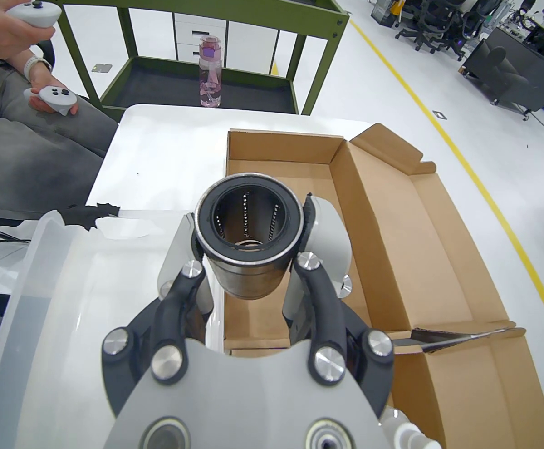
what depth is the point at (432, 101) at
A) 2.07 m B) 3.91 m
A) 2.07 m
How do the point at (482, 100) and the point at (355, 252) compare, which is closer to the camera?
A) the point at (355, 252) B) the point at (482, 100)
A) the point at (355, 252)
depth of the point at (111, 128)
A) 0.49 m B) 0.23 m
A) 0.49 m
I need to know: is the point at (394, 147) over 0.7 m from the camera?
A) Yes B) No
B) No
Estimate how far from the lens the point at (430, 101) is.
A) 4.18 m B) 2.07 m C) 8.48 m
B) 2.07 m
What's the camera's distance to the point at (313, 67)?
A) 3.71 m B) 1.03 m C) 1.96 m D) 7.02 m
C) 1.96 m
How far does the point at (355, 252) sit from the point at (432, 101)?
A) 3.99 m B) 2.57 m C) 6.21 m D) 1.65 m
B) 2.57 m
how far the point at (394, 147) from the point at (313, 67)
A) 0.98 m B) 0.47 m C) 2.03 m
C) 2.03 m
